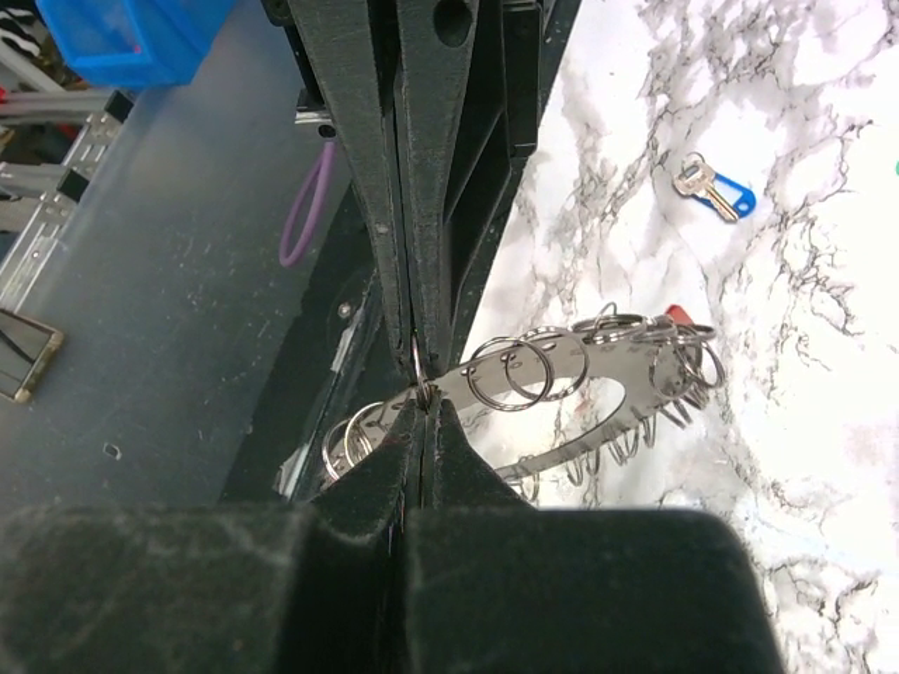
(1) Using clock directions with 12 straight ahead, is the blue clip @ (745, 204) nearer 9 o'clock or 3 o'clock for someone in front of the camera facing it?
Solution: 9 o'clock
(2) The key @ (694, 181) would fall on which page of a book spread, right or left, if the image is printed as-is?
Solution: Right
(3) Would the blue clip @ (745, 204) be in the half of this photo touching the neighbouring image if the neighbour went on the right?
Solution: Yes
